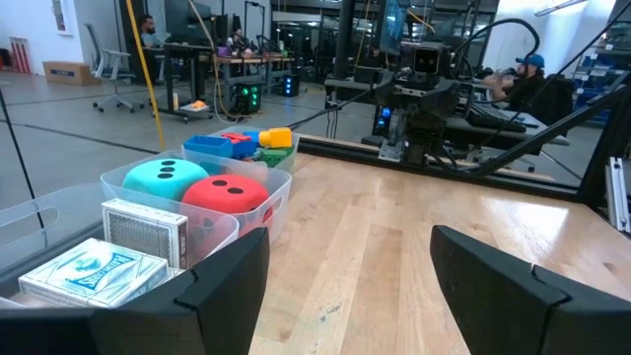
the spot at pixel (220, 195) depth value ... 35.7 cm
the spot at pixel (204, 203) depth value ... 35.2 cm
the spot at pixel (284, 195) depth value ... 42.8 cm
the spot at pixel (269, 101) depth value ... 421.1 cm
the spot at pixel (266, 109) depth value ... 367.7 cm
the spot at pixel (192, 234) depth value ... 34.3 cm
